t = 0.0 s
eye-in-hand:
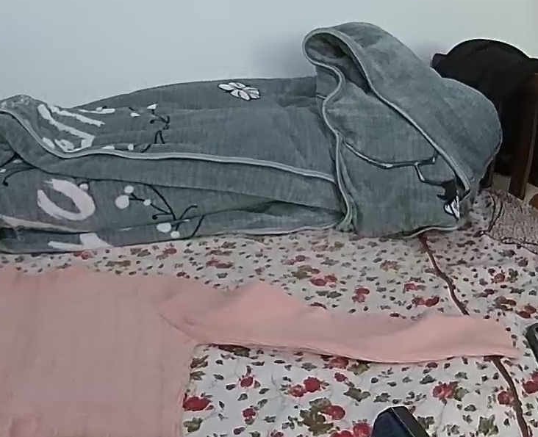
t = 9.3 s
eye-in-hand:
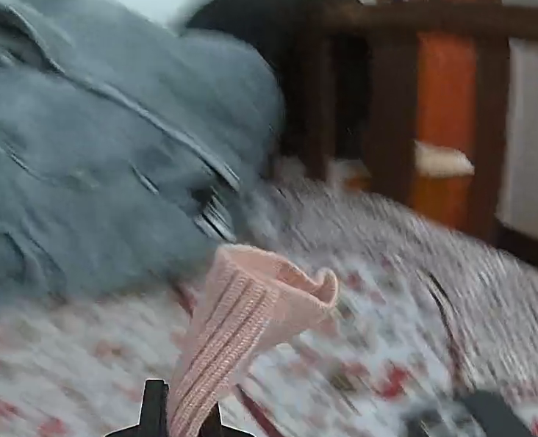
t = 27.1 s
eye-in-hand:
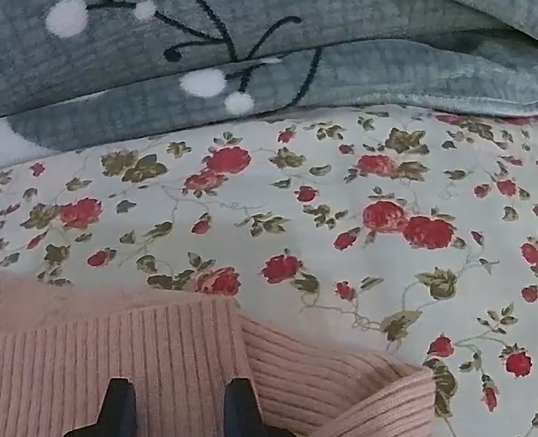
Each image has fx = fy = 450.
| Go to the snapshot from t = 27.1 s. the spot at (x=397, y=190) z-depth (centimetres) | 19.9 |
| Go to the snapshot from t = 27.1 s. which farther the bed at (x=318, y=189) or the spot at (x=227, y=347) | bed at (x=318, y=189) |
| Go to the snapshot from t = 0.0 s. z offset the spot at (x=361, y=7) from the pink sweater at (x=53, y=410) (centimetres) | 64.8 |
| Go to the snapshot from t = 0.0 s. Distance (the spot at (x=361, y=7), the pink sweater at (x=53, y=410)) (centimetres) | 104.2 |
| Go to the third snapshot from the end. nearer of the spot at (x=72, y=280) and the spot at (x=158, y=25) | spot at (x=72, y=280) |
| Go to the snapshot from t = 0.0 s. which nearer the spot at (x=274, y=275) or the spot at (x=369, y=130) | spot at (x=274, y=275) |
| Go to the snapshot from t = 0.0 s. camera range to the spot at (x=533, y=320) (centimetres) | 51.9 |
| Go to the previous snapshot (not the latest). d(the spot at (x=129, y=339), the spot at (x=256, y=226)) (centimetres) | 25.6 |
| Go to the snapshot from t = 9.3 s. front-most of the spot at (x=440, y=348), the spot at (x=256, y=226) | spot at (x=440, y=348) |
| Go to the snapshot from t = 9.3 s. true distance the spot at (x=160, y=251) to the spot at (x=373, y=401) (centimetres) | 24.6 |
